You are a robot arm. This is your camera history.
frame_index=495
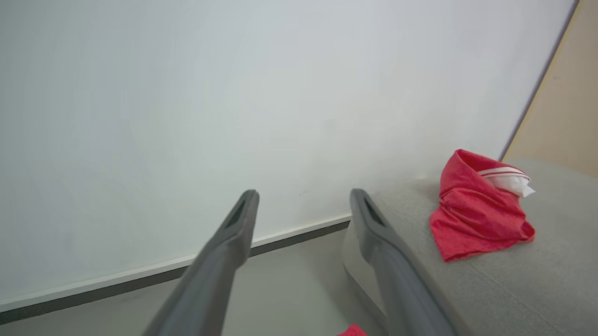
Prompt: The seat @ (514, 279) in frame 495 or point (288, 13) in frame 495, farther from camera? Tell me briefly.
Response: Point (288, 13) in frame 495 is farther.

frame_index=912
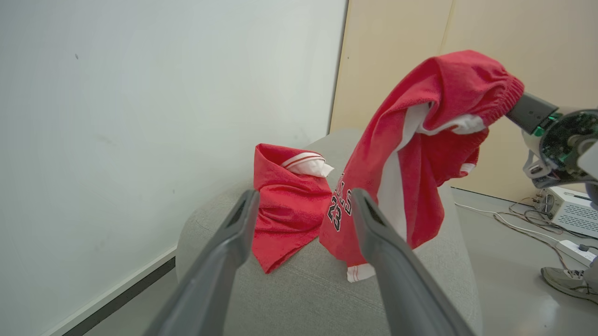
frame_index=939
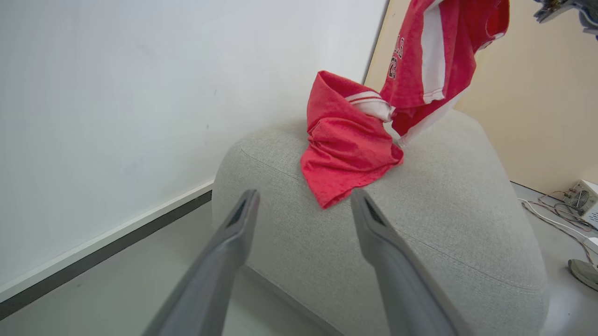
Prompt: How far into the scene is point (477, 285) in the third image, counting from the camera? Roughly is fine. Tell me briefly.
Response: Roughly 267 millimetres.

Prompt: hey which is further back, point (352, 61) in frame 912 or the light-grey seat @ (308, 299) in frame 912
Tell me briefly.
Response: Point (352, 61) in frame 912, I'd say.

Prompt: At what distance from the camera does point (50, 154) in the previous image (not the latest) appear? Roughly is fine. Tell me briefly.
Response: Estimated at 386 millimetres.

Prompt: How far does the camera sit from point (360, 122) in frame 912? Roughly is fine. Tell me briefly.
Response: That's 1511 millimetres.

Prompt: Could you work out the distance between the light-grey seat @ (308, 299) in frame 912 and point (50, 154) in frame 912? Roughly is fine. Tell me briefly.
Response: Approximately 520 millimetres.

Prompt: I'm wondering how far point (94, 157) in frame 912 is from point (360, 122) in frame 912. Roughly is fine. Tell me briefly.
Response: Looks like 1385 millimetres.

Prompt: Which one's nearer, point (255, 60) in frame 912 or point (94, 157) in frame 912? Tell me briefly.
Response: Point (94, 157) in frame 912 is the nearer one.

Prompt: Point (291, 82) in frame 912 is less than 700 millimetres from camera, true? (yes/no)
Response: No

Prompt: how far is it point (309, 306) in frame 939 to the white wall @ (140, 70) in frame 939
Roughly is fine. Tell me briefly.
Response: About 541 millimetres.

